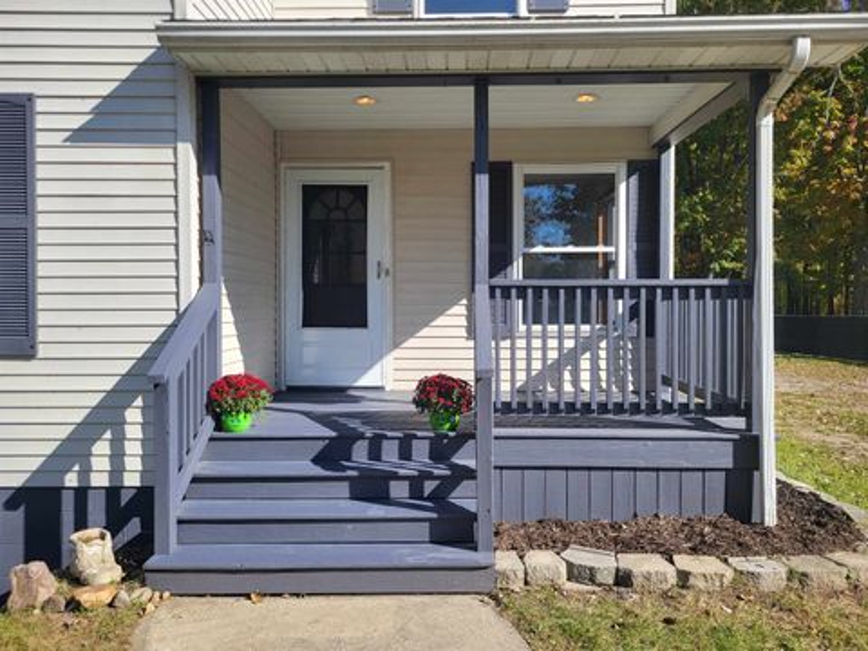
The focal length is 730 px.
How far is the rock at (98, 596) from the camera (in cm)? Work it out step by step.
Edges: (71, 596), (117, 592)
Real size ≈ 22.7 cm
Size in pixels = √((117 − 71)² + (596 − 592)²) = 46 px
Distance = focal length × real size / size in pixels = 730 × 22.7 / 46 = 360.2 cm
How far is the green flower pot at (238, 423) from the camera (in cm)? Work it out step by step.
Edges: (219, 422), (253, 422)
Real size ≈ 20.7 cm
Size in pixels = 253 − 219 = 34 px
Distance = focal length × real size / size in pixels = 730 × 20.7 / 34 = 444.4 cm
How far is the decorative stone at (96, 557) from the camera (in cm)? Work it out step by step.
Edges: (96, 527), (96, 586)
Real size ≈ 30.8 cm
Size in pixels = 586 − 527 = 59 px
Distance = focal length × real size / size in pixels = 730 × 30.8 / 59 = 381.1 cm
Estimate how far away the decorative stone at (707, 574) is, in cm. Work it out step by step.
Edges: (676, 571), (734, 573)
Real size ≈ 29.6 cm
Size in pixels = √((734 − 676)² + (573 − 571)²) = 58 px
Distance = focal length × real size / size in pixels = 730 × 29.6 / 58 = 372.6 cm
